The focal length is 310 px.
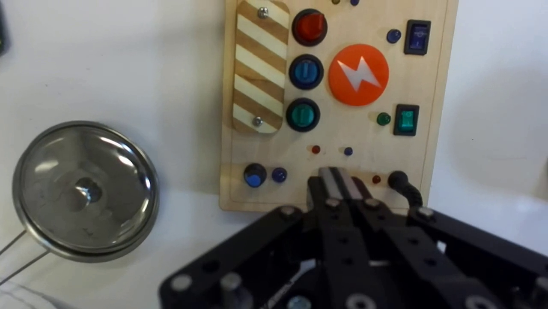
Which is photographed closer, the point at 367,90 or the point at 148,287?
the point at 367,90

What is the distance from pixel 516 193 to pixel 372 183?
0.444ft

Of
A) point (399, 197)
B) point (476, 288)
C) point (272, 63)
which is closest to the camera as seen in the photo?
point (476, 288)

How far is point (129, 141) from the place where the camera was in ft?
0.686

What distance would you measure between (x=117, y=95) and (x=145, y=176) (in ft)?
0.219

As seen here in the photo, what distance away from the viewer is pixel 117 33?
226 millimetres

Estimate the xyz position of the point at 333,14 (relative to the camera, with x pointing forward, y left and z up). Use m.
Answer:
(0.200, -0.038, 0.089)

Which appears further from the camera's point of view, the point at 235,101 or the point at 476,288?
the point at 235,101

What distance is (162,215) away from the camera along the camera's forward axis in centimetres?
24.8

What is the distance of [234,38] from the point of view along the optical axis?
19.8 cm

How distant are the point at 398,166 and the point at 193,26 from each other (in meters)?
0.177

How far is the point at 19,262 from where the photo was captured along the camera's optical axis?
24.7 centimetres

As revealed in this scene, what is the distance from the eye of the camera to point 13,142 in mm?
234

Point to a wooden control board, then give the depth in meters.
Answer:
[274, 150], 0.215 meters

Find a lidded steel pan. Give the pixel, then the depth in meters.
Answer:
(85, 189), 0.209 meters

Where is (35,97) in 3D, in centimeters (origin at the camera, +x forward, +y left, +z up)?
(23.0, 17.5, 4.2)

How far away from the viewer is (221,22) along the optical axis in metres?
0.228

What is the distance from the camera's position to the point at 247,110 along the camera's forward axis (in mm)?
204

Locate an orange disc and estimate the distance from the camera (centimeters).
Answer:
[359, 96], 20.8 centimeters

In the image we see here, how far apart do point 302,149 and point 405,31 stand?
0.330ft
